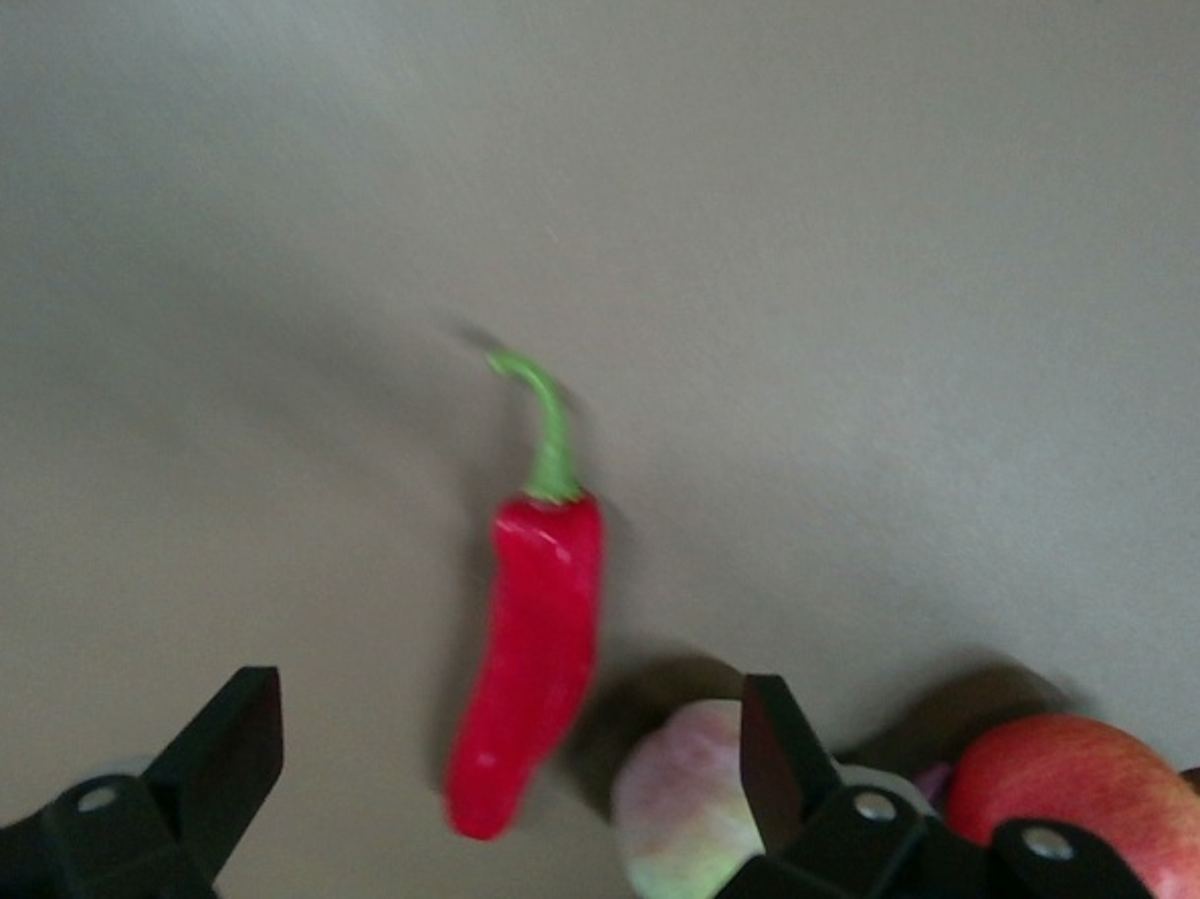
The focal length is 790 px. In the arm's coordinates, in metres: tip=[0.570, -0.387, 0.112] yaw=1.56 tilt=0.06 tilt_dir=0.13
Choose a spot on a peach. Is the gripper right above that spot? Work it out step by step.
Peach: pixel (685, 821)
Spot straight below the gripper: (526, 587)
Offset right in the image ≈ 0.046 m
Offset up in the image ≈ -0.067 m
Image right, in the arm's axes = (cos(yaw), sin(yaw)) = (cos(1.56), sin(1.56)) = (0.011, 1.000)
Image up, in the arm's axes = (-sin(yaw), cos(yaw)) = (-1.000, 0.011)
Move = offset right × image right + offset up × image up = 0.046 × (0.011, 1.000) + (-0.067) × (-1.000, 0.011) = (0.068, 0.045) m
New position = tip + move = (0.570, -0.387) + (0.068, 0.045) = (0.638, -0.342) m
Distance to move = √(0.068² + 0.045²) = 0.082 m
Lined up (within 0.02 m)? 0.082 ≥ 0.02, so no
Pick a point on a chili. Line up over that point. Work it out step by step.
Chili: pixel (534, 667)
Spot straight below the gripper: (526, 587)
Offset right in the image ≈ 0.001 m
Offset up in the image ≈ -0.027 m
Image right, in the arm's axes = (cos(yaw), sin(yaw)) = (cos(1.56), sin(1.56)) = (0.011, 1.000)
Image up, in the arm's axes = (-sin(yaw), cos(yaw)) = (-1.000, 0.011)
Move = offset right × image right + offset up × image up = 0.001 × (0.011, 1.000) + (-0.027) × (-1.000, 0.011) = (0.027, 0.001) m
New position = tip + move = (0.570, -0.387) + (0.027, 0.001) = (0.597, -0.386) m
Distance to move = √(0.027² + 0.001²) = 0.027 m
Lined up before the move (within 0.02 m)? 0.027 ≥ 0.02, so no
